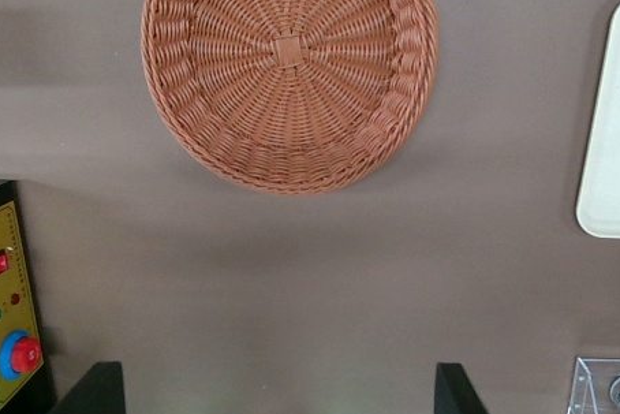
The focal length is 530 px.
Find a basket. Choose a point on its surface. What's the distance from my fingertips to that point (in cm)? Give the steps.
Where the fingertips would meet: at (284, 371), depth ~ 16.3 cm
Basket: at (290, 36), depth ~ 55.7 cm
Ahead = object depth - fingertip depth = 55.7 - 16.3 = 39.4 cm
Right of the fingertips ~ -2.3 cm
Down from the fingertips ~ -22.6 cm
Total distance = sqrt(ahead**2 + right**2 + down**2) = sqrt(39.4**2 + (-2.3)**2 + (-22.6)**2) = 45.5 cm
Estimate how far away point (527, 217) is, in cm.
60.9
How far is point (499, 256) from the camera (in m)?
0.625
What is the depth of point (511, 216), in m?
0.610
